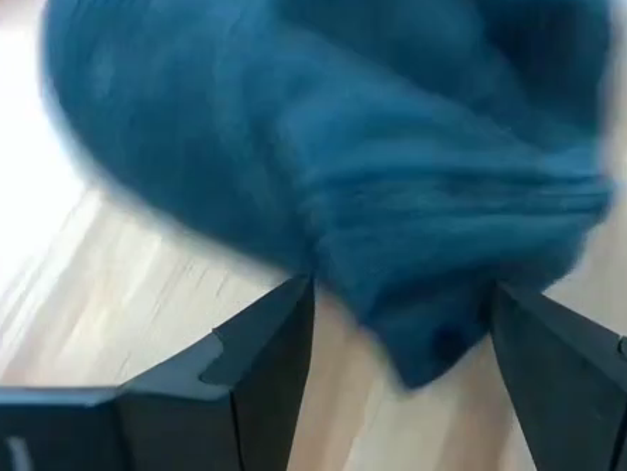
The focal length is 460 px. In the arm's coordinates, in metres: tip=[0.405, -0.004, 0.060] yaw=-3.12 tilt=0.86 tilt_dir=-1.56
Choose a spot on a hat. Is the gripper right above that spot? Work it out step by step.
Hat: at (335, 160)
Where the gripper would land: (407, 307)
Offset right in the picture ≈ -0.018 m
Offset up in the picture ≈ 0.035 m
Picture right, in the arm's axes = (cos(yaw), sin(yaw)) = (cos(-3.12), sin(-3.12)) = (-1.000, -0.022)
Picture up, in the arm's axes = (-sin(yaw), cos(yaw)) = (0.022, -1.000)
Move = offset right × picture right + offset up × picture up = -0.018 × (-1.000, -0.022) + 0.035 × (0.022, -1.000) = (0.019, -0.035) m
Goal = tip + move = (0.405, -0.004) + (0.019, -0.035) = (0.424, -0.039) m
Length of the move = √(0.019² + (-0.035)²) = 0.040 m
Lined up (within 0.02 m)? 0.040 ≥ 0.02, so no
